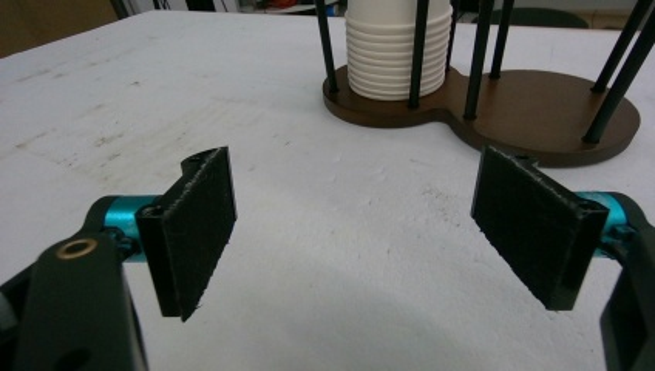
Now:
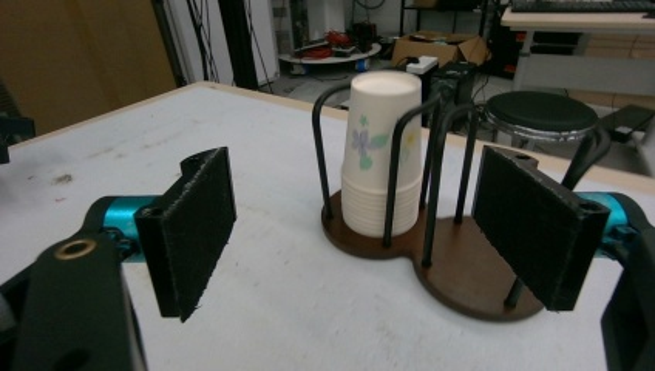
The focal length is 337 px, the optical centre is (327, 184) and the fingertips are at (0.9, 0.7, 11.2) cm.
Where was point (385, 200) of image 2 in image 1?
[413, 38]
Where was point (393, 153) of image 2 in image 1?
out of view
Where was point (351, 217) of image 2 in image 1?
[363, 79]
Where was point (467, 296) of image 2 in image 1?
[531, 140]
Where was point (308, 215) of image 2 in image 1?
[305, 99]
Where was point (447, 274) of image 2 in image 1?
[498, 123]
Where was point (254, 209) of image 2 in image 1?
[236, 101]
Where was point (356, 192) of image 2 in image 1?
[370, 35]
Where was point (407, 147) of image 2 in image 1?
out of view
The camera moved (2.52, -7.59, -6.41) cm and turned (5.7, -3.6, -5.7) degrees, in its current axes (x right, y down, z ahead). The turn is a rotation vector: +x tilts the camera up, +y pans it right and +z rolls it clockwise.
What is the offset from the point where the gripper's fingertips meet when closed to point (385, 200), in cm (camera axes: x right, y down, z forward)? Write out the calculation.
In image 1: (413, 38)
Lens distortion: small
With the camera's turn undone = (413, 38) rotated by (-5.7, 3.6, 5.7) degrees = (445, 84)
Parallax in y = 84 - 200 = -116 px
Pixels from centre = 84 - 184 = -100 px
Depth = (focal length * move down - pixels from centre * move ahead) / parallax = (337 * (-7.59) - (-100) * (-6.41)) / (-116) = (-2557.83 - 641) / (-116) = -3198.83 / (-116) = 27.6 cm
Right of the camera = (x - centre x) * depth / focal length = (385 - 327) * 27.6 / 337 = 4.8 cm
Down from the camera = (y - centre y) * depth / focal length = (200 - 184) * 27.6 / 337 = 1.3 cm
From the fingertips = (right, down, depth) - fingertips = (4.8, 1.3, 27.6) - (0.9, 0.7, 11.2) = (3.9, 0.6, 16.4) cm
If I closed now, would that point be between the fingertips? no
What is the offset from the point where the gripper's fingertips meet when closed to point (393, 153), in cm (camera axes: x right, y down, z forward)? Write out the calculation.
In image 1: out of view, so can't triangulate
Estimated depth: about 23.8 cm
Right of the camera = (x - centre x) * depth / focal length = (393 - 327) * 23.8 / 337 = 4.7 cm
Down from the camera = (y - centre y) * depth / focal length = (153 - 184) * 23.8 / 337 = -2.2 cm
From the fingertips = (right, down, depth) - fingertips = (4.7, -2.2, 23.8) - (0.9, 0.7, 11.2) = (3.8, -2.9, 12.6) cm
If I closed now, would that point be between the fingertips? no
